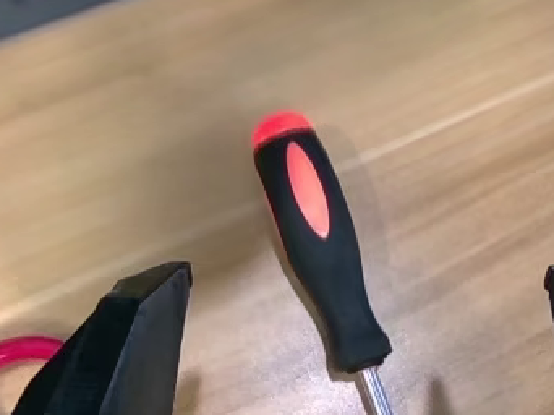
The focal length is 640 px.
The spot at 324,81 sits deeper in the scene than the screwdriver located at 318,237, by 45 mm.
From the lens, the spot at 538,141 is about 227 mm away.
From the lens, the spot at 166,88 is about 242 mm away.
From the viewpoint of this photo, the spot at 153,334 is 106 mm away.
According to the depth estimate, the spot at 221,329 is 206 mm from the camera.
